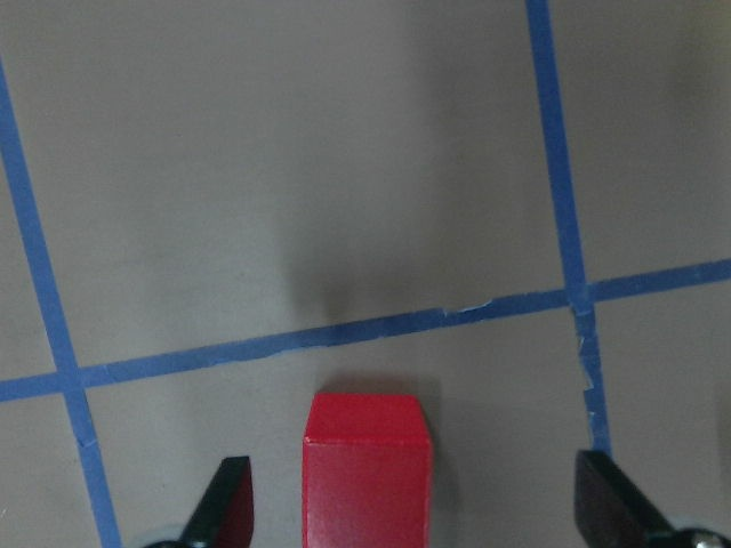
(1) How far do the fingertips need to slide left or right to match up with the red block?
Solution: left: 13 mm
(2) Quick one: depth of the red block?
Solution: about 199 mm
